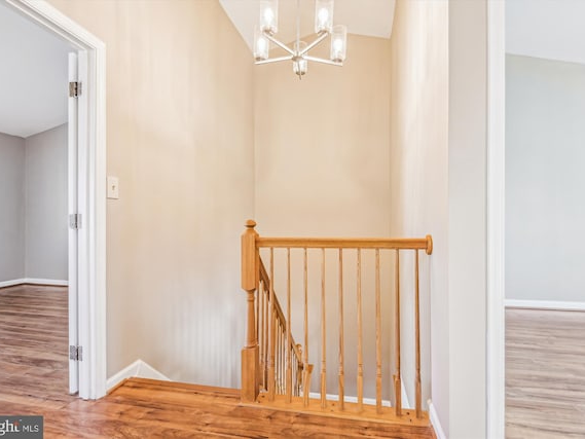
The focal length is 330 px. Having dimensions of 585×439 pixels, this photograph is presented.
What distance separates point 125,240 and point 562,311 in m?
4.72

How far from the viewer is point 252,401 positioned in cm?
186

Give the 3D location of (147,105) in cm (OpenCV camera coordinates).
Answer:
(-99, -78, 231)

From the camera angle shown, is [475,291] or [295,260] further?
[295,260]

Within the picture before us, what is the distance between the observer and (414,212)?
2375 mm

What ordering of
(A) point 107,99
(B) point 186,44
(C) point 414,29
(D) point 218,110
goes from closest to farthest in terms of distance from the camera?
(A) point 107,99 → (C) point 414,29 → (B) point 186,44 → (D) point 218,110

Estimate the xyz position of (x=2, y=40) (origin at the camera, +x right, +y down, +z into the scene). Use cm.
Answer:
(-271, -167, 317)

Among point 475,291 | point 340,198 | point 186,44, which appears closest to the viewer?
point 475,291

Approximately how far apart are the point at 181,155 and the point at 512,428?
2.79 m

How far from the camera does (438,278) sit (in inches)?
61.9

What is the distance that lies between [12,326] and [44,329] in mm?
377

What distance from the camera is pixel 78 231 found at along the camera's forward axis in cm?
190

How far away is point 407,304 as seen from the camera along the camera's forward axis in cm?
255

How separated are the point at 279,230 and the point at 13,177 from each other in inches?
176

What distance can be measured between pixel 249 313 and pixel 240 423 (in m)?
0.57

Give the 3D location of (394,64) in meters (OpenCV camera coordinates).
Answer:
(1.21, -1.85, 3.92)

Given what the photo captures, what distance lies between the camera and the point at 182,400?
6.12ft

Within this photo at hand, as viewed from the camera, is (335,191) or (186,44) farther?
(335,191)

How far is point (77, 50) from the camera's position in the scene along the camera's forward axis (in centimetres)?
187

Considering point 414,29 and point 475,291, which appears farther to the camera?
point 414,29

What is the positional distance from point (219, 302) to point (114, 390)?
1.58 meters

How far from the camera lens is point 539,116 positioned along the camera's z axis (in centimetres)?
402

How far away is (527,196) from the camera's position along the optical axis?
13.3 feet
